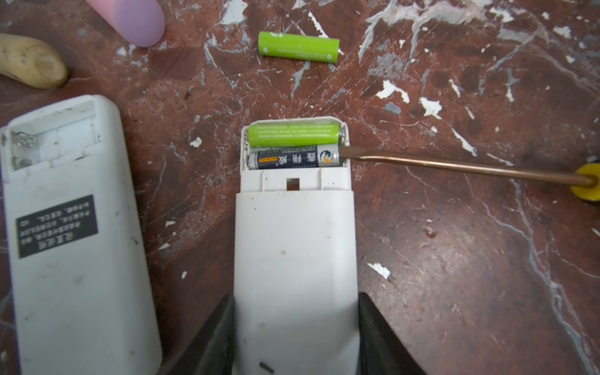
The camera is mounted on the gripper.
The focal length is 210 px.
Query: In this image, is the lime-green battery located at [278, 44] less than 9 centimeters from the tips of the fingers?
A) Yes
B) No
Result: B
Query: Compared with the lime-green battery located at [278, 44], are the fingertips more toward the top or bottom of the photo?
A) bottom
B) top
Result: A
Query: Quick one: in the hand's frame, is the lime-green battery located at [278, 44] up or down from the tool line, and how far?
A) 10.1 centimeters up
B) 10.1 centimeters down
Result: A
